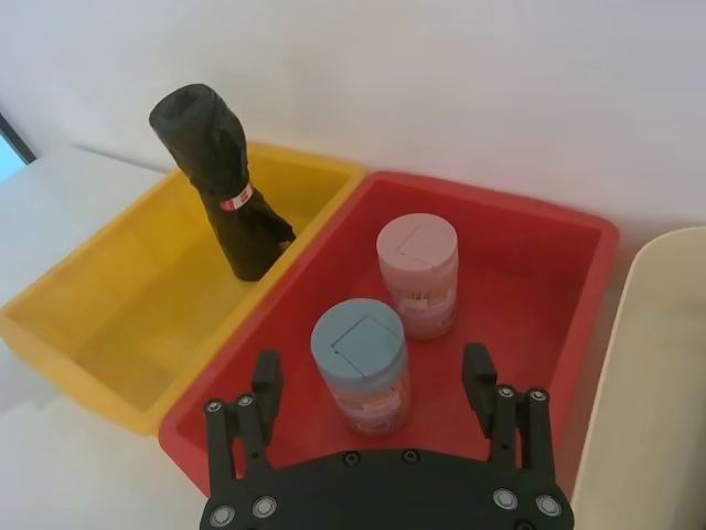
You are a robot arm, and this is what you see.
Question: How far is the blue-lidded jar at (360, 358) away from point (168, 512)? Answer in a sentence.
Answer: From the blue-lidded jar at (360, 358) to point (168, 512) it is 6.5 inches.

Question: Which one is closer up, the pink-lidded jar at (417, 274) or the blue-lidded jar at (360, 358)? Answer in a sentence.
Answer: In the depth comparison of the pink-lidded jar at (417, 274) and the blue-lidded jar at (360, 358), the closer one is the blue-lidded jar.

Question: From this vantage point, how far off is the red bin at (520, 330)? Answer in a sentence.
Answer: The estimated depth of the red bin at (520, 330) from the camera is 11.9 inches.

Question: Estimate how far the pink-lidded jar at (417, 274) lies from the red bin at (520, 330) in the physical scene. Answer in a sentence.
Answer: The segment joining the red bin at (520, 330) and the pink-lidded jar at (417, 274) has a length of 4.0 inches.

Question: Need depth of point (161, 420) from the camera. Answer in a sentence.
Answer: Measured from the camera, point (161, 420) is 9.0 inches away.

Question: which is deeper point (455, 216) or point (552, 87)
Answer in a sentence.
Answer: Of point (455, 216) and point (552, 87), the more distant from the viewpoint is point (455, 216).

